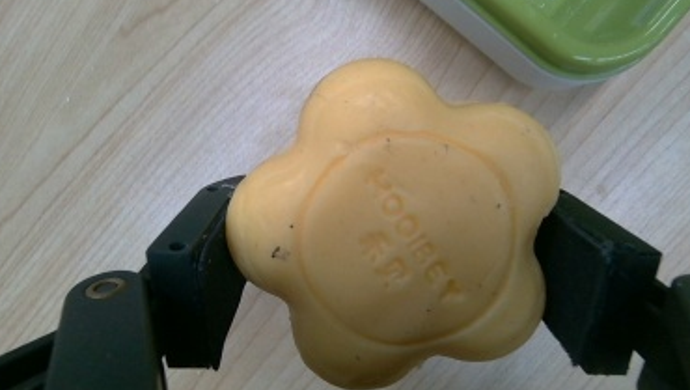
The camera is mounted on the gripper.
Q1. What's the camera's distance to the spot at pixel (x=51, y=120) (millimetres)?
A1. 145

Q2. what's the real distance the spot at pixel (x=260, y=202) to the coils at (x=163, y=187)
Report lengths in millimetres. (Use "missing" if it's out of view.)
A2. missing

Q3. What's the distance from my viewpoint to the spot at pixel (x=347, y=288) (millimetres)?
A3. 67

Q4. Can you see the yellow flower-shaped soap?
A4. yep

